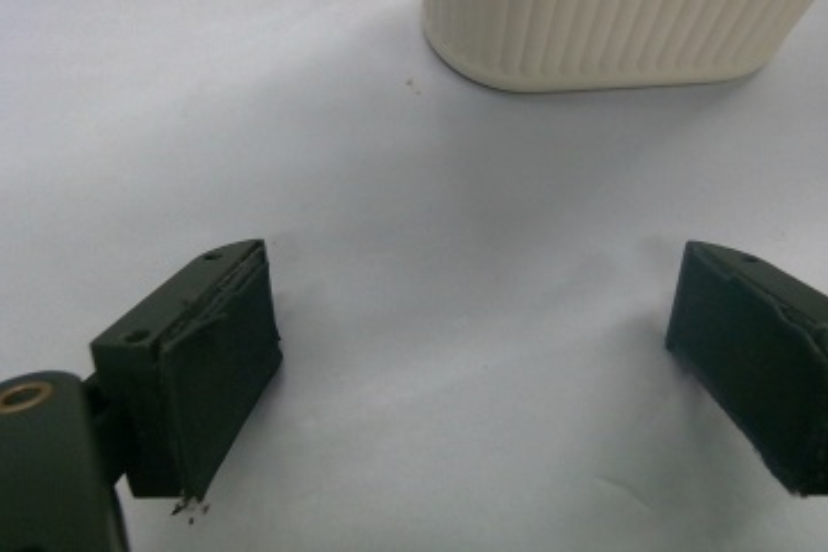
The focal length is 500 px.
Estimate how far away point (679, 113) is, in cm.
12.8
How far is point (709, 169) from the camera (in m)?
0.121
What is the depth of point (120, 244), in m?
0.112
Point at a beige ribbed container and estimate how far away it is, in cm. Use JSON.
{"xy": [610, 40], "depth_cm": 11.8}
